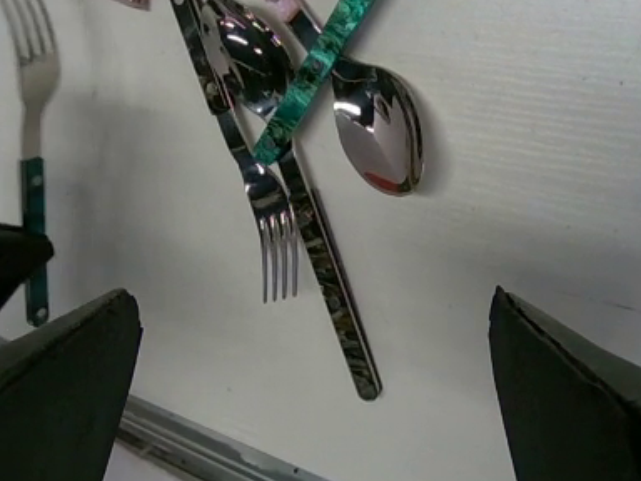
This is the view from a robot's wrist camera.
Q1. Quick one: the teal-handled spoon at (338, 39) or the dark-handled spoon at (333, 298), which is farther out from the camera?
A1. The dark-handled spoon

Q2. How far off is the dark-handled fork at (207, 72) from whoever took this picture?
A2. 32.3 centimetres

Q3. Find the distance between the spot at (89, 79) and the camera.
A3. 37.7 centimetres

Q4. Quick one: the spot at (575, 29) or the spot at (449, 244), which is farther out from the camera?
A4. The spot at (449, 244)

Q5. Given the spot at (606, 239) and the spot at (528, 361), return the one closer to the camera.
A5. The spot at (528, 361)

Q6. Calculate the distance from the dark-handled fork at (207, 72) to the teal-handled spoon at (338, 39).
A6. 7.7 centimetres

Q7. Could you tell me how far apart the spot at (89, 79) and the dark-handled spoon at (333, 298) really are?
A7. 19.0 centimetres

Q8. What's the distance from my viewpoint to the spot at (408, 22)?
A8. 27.8 centimetres

